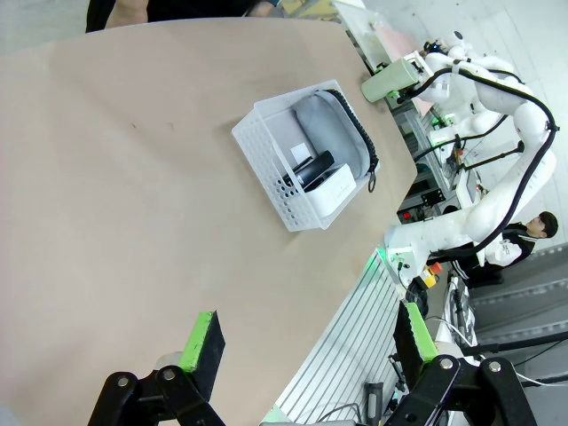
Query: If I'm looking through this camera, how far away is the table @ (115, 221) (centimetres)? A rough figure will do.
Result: 34 cm.
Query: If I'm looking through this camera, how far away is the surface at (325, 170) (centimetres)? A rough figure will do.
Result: 58 cm.
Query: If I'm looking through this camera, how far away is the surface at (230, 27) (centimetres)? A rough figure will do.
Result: 56 cm.
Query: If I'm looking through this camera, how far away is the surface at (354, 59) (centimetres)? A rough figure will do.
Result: 93 cm.
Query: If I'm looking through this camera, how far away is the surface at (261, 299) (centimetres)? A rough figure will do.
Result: 46 cm.
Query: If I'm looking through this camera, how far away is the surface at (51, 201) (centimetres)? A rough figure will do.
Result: 29 cm.
